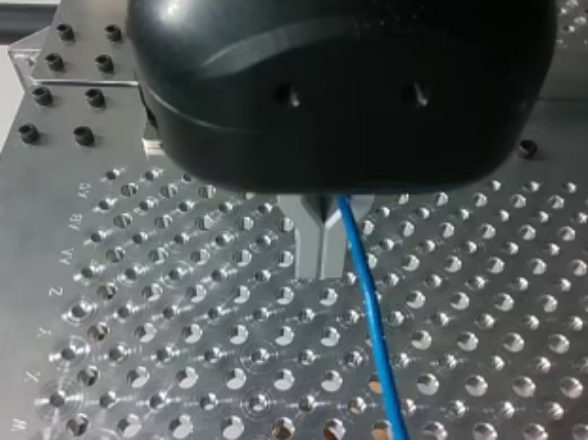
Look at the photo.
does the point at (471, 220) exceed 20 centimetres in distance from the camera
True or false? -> true
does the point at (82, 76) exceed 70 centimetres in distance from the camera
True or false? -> false
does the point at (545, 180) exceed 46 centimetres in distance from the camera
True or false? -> false
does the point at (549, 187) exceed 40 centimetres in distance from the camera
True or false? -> false
